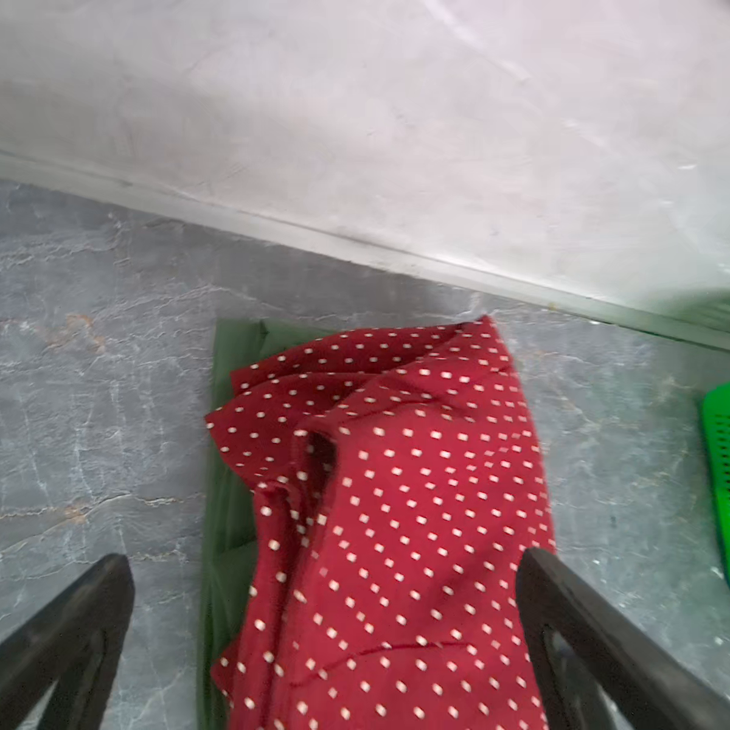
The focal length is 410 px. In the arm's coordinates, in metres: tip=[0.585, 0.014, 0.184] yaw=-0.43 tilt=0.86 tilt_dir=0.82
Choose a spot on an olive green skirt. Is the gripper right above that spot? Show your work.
Olive green skirt: at (230, 538)
Spot straight below the gripper: (261, 546)
Gap right in the image ≈ -0.002 m
Gap up in the image ≈ -0.003 m
Image right, in the arm's axes = (cos(yaw), sin(yaw)) = (cos(-0.43), sin(-0.43)) = (0.909, -0.417)
Image up, in the arm's axes = (-sin(yaw), cos(yaw)) = (0.417, 0.909)
Move = gap right · image right + gap up · image up = -0.002 · (0.909, -0.417) + (-0.003) · (0.417, 0.909) = (-0.003, -0.002) m
Target = tip + move = (0.585, 0.014) + (-0.003, -0.002) = (0.582, 0.012) m
Distance to move = √((-0.003)² + (-0.002)²) = 0.004 m
Lined up (within 0.02 m)? 0.004 < 0.02, so yes
